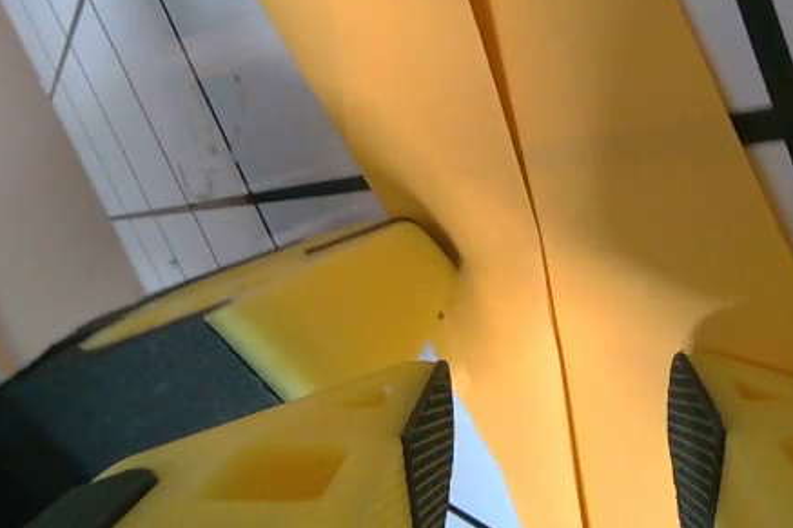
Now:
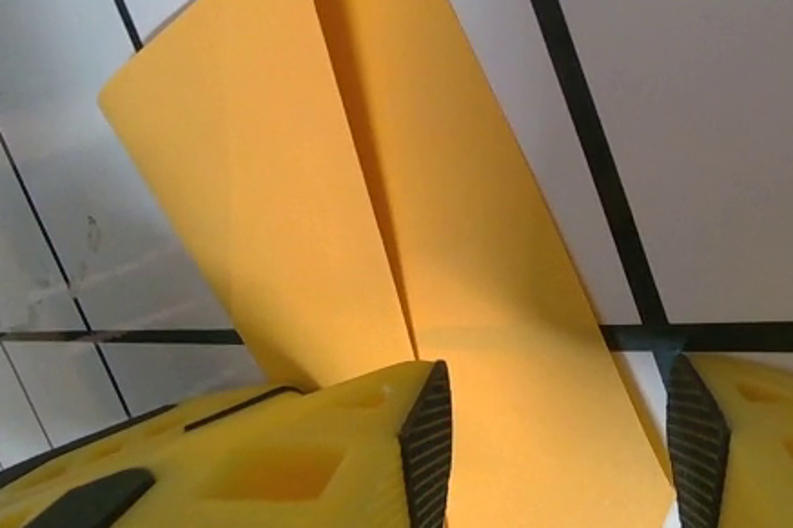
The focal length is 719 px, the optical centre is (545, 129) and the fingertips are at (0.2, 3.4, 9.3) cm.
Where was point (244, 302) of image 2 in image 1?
[356, 127]
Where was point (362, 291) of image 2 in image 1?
[469, 111]
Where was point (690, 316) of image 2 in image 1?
out of view
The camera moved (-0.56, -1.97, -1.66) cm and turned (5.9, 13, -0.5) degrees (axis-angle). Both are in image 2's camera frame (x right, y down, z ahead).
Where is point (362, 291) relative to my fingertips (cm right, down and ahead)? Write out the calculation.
In image 1: (469, 111)
Lens distortion: small
Corrected for the turn = (469, 111) rotated by (-5.9, -13, 0.5) degrees = (296, 185)
Parallax in y = 185 − 291 = -106 px
Pixels from centre = 185 − 129 = 56 px
Depth = (focal length × move down − pixels from centre × move ahead) ÷ parallax = (719 × (-1.97) − 56 × (-1.66)) ÷ (-106) = (-1416.43 − (-92.96)) ÷ (-106) = -1323.47 ÷ (-106) = 12.5 cm
Right of the camera = (x − centre x) × depth ÷ focal length = (362 − 545) × 12.5 ÷ 719 = -3.2 cm
Down from the camera = (y − centre y) × depth ÷ focal length = (291 − 129) × 12.5 ÷ 719 = 2.8 cm
Offset = (right, down, depth) − fingertips = (-3.2, 2.8, 12.5) − (0.2, 3.4, 9.3) = (-3.4, -0.6, 3.2) cm
If I closed now, would that point be between the fingertips? no
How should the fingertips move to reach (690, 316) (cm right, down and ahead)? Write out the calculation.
In image 1: out of view, so can't triangulate
Estimated depth ≈ 8.8 cm
Right of the camera = (x − centre x) × depth ÷ focal length = (690 − 545) × 8.8 ÷ 719 = 1.8 cm
Down from the camera = (y − centre y) × depth ÷ focal length = (316 − 129) × 8.8 ÷ 719 = 2.3 cm
Offset = (right, down, depth) − fingertips = (1.8, 2.3, 8.8) − (0.2, 3.4, 9.3) = (1.6, -1.1, -0.5) cm
If I closed now, would that point be between the fingertips? maybe
